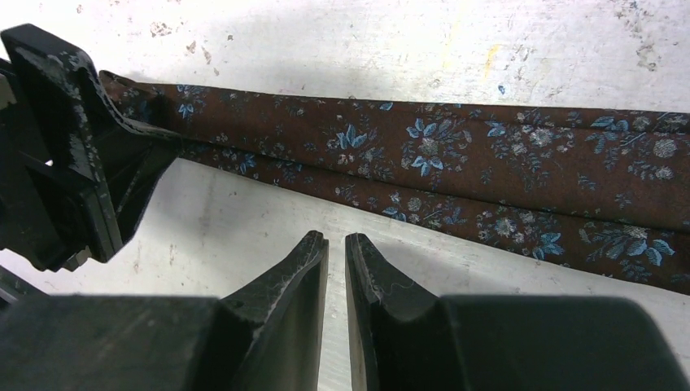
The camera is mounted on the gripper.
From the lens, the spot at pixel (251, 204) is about 21 centimeters away.
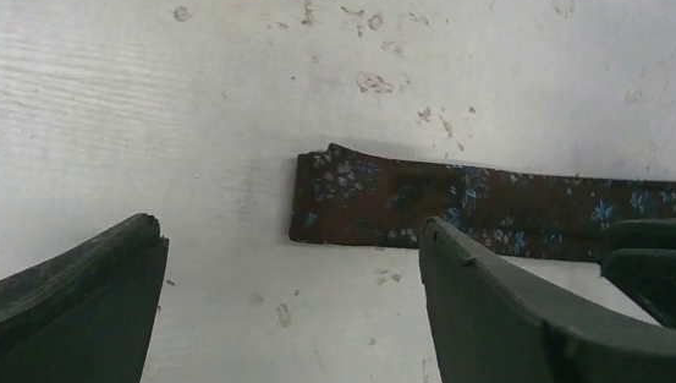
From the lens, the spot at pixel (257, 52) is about 24 centimeters away.
